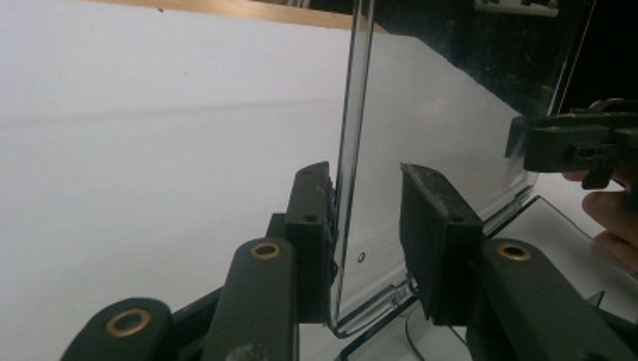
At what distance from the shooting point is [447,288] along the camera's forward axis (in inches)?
3.07

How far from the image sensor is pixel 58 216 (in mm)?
147

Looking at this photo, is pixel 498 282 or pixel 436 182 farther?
pixel 436 182

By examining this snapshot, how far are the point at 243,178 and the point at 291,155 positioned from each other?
43 mm

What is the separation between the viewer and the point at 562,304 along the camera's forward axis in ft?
0.180

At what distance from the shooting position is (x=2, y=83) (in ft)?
0.620

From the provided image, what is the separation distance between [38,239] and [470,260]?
14.9 centimetres

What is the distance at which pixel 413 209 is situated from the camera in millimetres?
94

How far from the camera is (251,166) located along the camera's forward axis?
8.34 inches

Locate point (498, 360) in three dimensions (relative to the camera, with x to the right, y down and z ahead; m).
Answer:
(0.033, 0.033, 0.066)

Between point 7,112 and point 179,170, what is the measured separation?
0.081 m

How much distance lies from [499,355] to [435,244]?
0.024 meters

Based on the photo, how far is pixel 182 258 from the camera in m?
0.153

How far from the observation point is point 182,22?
12.41 inches

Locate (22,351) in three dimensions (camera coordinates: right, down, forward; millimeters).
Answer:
(-89, 52, 111)

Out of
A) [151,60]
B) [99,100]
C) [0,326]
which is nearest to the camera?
[0,326]

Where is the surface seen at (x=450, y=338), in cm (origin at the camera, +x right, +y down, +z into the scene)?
(6.2, 7.5, 17.0)

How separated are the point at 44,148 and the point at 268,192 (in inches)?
4.10

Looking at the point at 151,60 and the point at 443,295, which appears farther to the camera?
the point at 151,60

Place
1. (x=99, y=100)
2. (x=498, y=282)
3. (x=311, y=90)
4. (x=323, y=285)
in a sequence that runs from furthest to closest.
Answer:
(x=311, y=90)
(x=99, y=100)
(x=323, y=285)
(x=498, y=282)

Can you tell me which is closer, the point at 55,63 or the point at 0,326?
the point at 0,326

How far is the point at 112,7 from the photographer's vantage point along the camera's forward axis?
290 mm

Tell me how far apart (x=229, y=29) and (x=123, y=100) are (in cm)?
16.0
